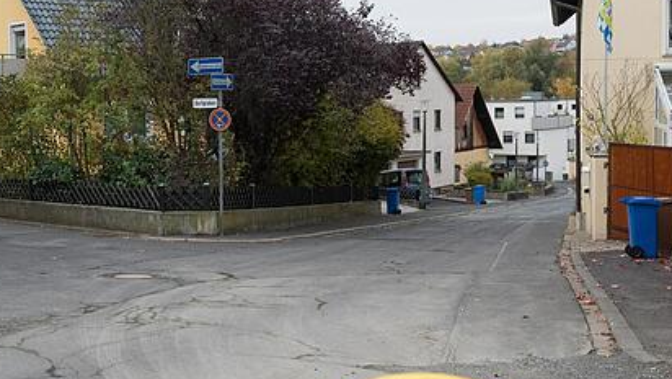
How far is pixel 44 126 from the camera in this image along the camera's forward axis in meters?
27.7

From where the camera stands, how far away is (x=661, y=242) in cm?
1965

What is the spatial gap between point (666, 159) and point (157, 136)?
11.5 metres

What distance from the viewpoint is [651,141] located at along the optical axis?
28899mm

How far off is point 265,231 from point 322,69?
4.14 m

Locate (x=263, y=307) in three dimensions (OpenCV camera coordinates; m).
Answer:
(-0.83, 1.35, 13.25)

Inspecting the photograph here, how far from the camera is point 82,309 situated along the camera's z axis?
12776 mm

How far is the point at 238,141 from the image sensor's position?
99.8 ft

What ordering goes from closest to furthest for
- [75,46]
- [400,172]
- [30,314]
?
[30,314], [75,46], [400,172]

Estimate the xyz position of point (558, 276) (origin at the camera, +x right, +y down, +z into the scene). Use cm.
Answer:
(325, 129, 1738)

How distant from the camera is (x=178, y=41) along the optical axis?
26397mm

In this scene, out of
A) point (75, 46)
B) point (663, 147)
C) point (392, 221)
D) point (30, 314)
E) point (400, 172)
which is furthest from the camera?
point (400, 172)

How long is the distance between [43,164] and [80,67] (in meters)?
3.13

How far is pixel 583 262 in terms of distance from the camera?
19250 millimetres

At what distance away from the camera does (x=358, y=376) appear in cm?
929

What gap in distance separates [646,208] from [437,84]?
49.7 m

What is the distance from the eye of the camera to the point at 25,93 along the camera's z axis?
28.4 meters

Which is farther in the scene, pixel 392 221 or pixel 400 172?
pixel 400 172

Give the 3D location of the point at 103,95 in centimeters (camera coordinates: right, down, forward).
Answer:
(-538, -218, 2678)

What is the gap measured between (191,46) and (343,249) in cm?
703

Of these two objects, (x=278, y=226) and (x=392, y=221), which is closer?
(x=278, y=226)

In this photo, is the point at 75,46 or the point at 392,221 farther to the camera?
the point at 392,221

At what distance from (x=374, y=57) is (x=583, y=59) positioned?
5.52 m
